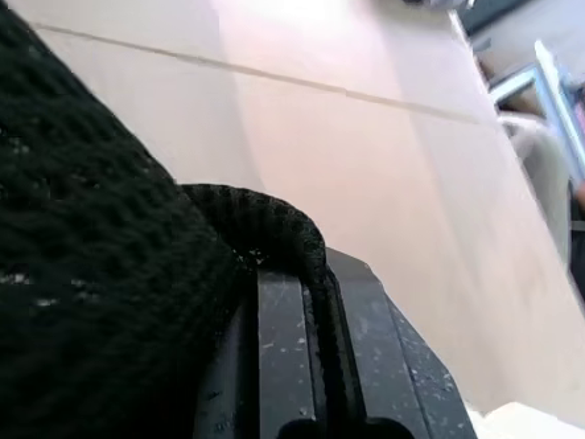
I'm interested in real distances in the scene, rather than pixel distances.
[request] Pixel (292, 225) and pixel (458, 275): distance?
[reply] about 303 mm
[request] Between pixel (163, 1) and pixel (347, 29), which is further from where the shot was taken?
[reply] pixel (347, 29)
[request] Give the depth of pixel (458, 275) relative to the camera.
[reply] about 360 mm
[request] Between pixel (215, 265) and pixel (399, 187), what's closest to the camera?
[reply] pixel (215, 265)
